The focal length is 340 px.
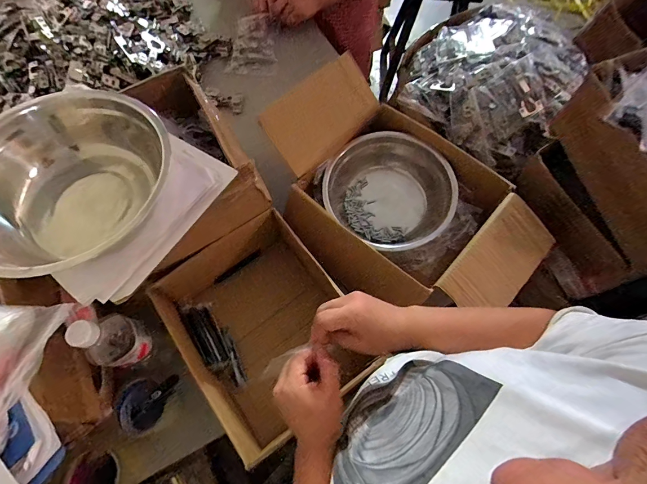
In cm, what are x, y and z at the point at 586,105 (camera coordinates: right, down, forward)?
(48.8, -25.4, 63.5)

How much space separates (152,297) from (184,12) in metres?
0.84

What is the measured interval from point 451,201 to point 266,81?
1.835 ft

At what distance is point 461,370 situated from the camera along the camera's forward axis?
32.7cm

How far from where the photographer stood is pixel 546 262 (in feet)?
2.32

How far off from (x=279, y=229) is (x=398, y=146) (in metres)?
0.30

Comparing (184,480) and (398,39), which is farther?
(398,39)

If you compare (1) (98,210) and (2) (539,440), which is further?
(1) (98,210)

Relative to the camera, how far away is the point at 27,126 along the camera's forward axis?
400 mm

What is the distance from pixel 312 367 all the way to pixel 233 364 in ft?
0.77

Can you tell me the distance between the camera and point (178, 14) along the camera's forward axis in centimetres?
92.8

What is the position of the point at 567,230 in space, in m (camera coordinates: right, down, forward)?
(0.475, -0.023, 0.666)

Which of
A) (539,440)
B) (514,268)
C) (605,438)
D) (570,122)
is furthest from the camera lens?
(570,122)

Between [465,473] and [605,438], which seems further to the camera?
[465,473]

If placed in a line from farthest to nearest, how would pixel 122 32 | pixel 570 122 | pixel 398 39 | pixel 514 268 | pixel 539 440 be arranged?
pixel 398 39 > pixel 122 32 > pixel 570 122 > pixel 514 268 > pixel 539 440

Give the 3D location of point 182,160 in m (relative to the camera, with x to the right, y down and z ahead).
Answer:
(-0.198, -0.115, 0.481)

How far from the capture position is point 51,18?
0.81m

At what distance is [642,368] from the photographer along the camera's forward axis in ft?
0.78

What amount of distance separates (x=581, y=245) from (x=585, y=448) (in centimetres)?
55.9

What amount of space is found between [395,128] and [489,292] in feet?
1.22

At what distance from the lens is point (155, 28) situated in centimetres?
86.8

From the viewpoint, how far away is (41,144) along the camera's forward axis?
41.5 cm

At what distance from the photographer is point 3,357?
35.6 cm
